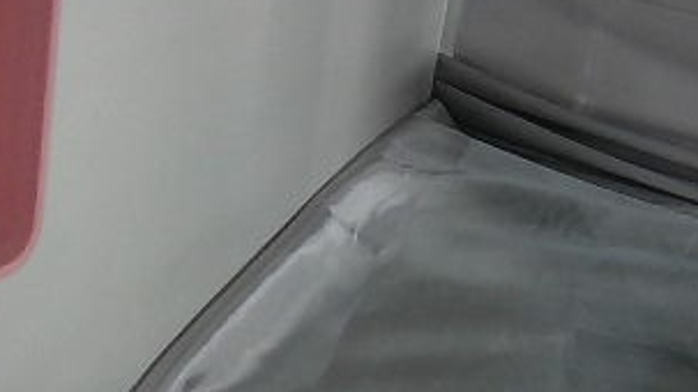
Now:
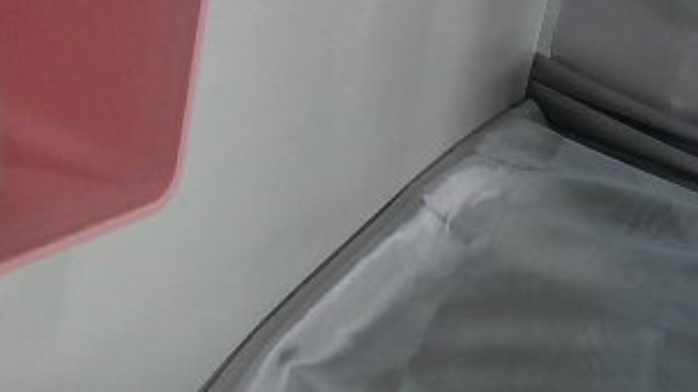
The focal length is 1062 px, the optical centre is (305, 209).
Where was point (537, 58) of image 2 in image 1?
[441, 58]
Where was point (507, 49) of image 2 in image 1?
[410, 51]
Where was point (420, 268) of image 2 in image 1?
[329, 282]
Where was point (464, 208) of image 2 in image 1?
[371, 217]
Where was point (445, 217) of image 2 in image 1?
[353, 228]
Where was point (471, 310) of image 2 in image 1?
[381, 322]
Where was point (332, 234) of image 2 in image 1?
[236, 253]
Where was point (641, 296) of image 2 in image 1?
[551, 297]
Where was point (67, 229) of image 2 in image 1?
out of view
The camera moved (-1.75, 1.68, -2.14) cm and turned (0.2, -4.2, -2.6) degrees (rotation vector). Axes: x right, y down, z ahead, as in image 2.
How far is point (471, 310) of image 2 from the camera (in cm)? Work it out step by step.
Match in image 1: (381, 322)
Lens distortion: small
Corrected for the turn = (381, 322) rotated by (-0.2, 4.2, 2.6) degrees = (454, 332)
Disparity in y = 332 - 310 = 22 px
Pixels from centre = 332 - 209 = 123 px
Depth = (focal length * move down - pixels from centre * move ahead) / disparity = (1062 * 1.68 - 123 * (-2.14)) / 22 = (1784.16 - (-263.22)) / 22 = 2047.38 / 22 = 93.1 cm
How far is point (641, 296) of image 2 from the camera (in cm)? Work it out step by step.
Match in image 1: (551, 297)
Lens distortion: small
Corrected for the turn = (551, 297) rotated by (-0.2, 4.2, 2.6) degrees = (630, 316)
Disparity in y = 316 - 296 = 20 px
Pixels from centre = 316 - 209 = 107 px
Depth = (focal length * move down - pixels from centre * move ahead) / disparity = (1062 * 1.68 - 107 * (-2.14)) / 20 = (1784.16 - (-228.98)) / 20 = 2013.14 / 20 = 100.7 cm
